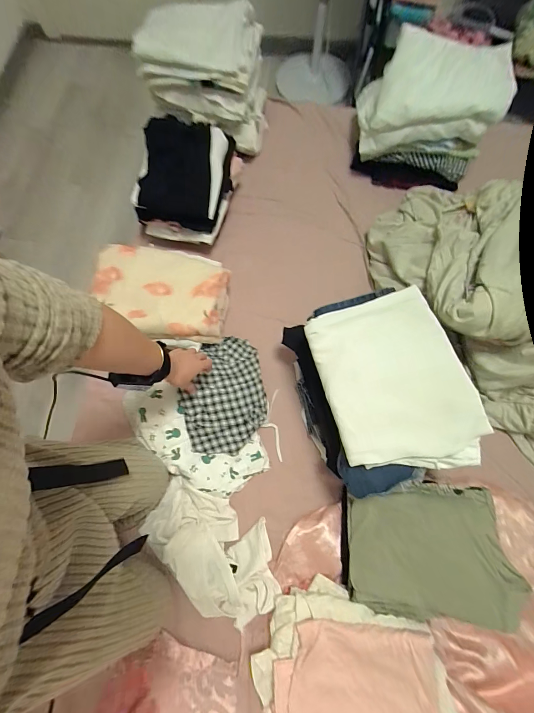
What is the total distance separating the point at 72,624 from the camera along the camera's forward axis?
1.440 ft

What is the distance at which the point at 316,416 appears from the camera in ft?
2.335

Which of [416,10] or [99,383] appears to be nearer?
[99,383]

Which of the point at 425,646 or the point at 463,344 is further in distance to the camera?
the point at 463,344

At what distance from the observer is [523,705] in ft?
1.848

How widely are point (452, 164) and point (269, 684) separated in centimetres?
127.9

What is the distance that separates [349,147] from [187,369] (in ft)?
2.890

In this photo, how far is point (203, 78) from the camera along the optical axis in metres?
0.813

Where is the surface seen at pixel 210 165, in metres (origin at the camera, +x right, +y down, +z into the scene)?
(-0.151, -0.512, 0.823)

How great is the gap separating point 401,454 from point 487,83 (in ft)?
2.883

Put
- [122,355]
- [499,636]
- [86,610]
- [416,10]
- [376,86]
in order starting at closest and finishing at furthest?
[122,355], [86,610], [499,636], [376,86], [416,10]

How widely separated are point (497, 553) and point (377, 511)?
221mm

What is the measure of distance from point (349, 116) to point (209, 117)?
449 millimetres

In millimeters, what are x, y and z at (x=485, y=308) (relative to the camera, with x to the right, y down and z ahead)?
(389, -86, 547)

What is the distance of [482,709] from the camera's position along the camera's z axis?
529mm

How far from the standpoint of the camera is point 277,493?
71.6 cm

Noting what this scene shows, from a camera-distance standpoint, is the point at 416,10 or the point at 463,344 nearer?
the point at 463,344

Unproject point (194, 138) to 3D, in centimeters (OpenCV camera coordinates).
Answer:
(-19.3, -57.9, 81.7)

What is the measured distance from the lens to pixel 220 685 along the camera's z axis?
0.599 metres

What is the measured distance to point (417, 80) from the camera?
0.787 m

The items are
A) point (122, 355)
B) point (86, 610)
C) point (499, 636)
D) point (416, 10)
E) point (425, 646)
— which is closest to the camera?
point (122, 355)

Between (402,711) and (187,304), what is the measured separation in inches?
33.88

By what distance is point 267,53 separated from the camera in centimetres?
140.2
